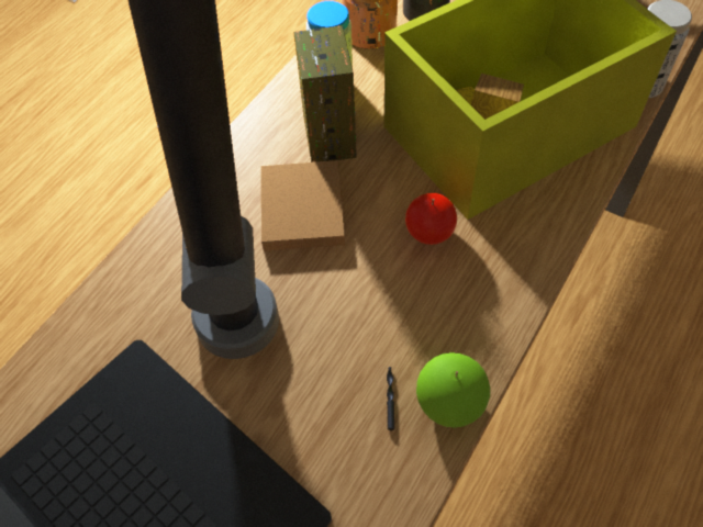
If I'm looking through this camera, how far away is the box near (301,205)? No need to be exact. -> 38 in
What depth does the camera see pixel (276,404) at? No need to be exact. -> 33 in
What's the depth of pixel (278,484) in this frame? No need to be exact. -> 31 in
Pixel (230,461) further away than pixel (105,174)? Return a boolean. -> false
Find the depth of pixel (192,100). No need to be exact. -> 22 in
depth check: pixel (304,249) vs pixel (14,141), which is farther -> pixel (14,141)
